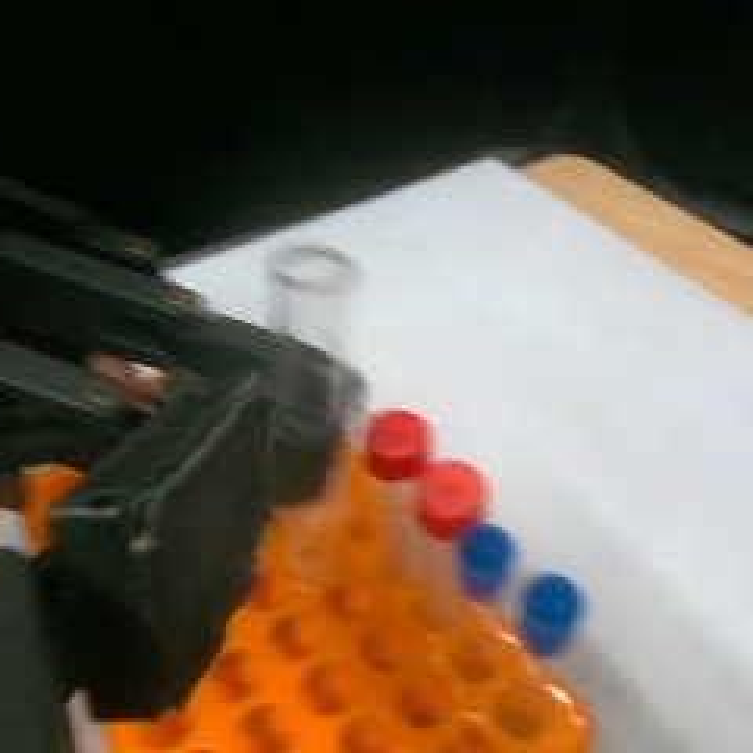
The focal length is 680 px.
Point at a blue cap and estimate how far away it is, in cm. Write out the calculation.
Position in the image: (553, 603)
Edges: (552, 575), (552, 654)
Size in the image = 654 − 575 = 79 px
Physical size ≈ 2.0 cm
Distance from the camera = focal length × physical size ÷ size in the image = 680 × 2.0 ÷ 79 = 17.2 cm
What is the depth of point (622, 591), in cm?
29.9
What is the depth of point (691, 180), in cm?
151.8
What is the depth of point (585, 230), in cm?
50.8
